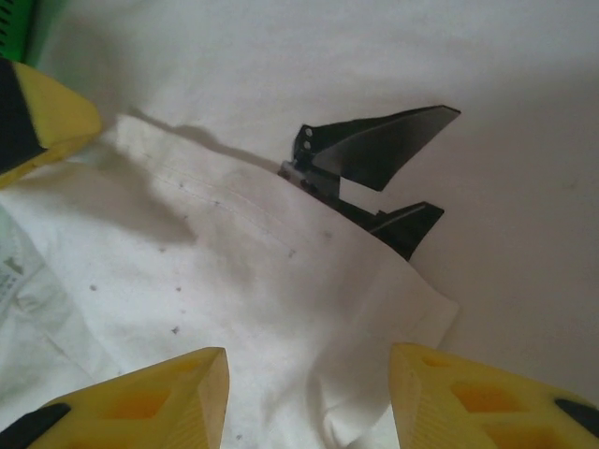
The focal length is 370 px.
Does pixel (389, 53) lie beyond 3 inches of the camera? Reply YES or NO.
YES
which one is more distant pixel (577, 39) or pixel (58, 223)
Answer in a sentence.
In this photo, of pixel (577, 39) and pixel (58, 223), the more distant one is pixel (58, 223).
How big is the depth gap between pixel (157, 36) and pixel (338, 25)? Answer in a sentence.
Pixel (157, 36) is farther from the camera than pixel (338, 25) by 2.2 inches.
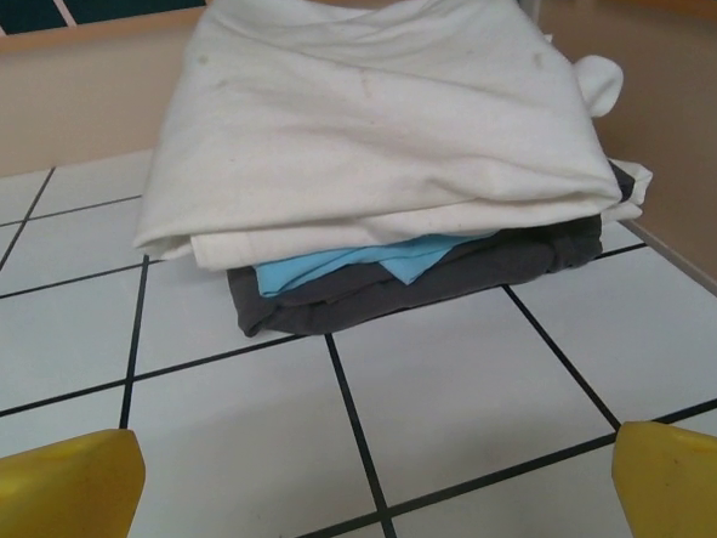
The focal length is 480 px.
Does pixel (370, 230) lie beyond 10 inches of the camera? Reply YES or NO.
NO
which one is more distant pixel (225, 200) or pixel (6, 303)
Answer in a sentence.
In this photo, of pixel (225, 200) and pixel (6, 303), the more distant one is pixel (6, 303).
How big is the depth gap between pixel (185, 278) and pixel (602, 388)? Answer in a sentence.
Pixel (185, 278) is farther from the camera than pixel (602, 388) by 3.6 inches.
